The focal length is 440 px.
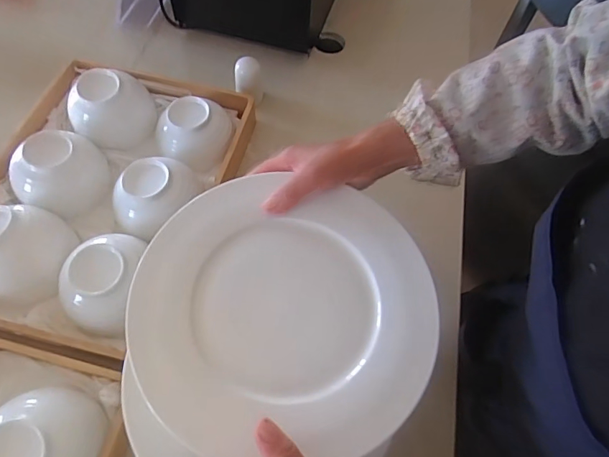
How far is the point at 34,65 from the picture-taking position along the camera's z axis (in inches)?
31.96

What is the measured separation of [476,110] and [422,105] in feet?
0.152

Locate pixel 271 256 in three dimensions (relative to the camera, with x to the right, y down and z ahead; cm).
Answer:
(-3.0, 2.5, 39.8)

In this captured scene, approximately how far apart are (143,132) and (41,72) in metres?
0.319

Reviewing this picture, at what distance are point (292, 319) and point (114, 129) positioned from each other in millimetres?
421

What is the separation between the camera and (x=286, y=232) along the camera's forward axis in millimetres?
405

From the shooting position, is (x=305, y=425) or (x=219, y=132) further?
(x=219, y=132)

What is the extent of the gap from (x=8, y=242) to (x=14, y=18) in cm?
56.9

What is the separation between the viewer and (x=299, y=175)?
39.2cm

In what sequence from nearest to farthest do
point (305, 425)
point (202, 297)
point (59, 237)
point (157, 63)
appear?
point (305, 425), point (202, 297), point (59, 237), point (157, 63)

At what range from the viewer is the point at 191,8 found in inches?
29.54

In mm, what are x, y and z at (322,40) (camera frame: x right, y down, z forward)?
(34, -347, 809)

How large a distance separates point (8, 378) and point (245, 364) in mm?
312

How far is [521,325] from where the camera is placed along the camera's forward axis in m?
0.490

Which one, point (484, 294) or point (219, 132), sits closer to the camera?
point (484, 294)

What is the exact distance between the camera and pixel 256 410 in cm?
33.1

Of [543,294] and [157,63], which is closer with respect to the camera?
[543,294]

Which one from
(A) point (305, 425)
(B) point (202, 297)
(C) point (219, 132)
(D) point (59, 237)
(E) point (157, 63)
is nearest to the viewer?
(A) point (305, 425)

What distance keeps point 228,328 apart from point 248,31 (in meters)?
0.612

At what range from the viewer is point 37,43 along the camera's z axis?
2.712 feet

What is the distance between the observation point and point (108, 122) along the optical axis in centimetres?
61.5

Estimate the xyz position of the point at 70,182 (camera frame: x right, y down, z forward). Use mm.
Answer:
(-298, -58, 559)

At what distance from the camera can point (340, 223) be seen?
1.335 ft
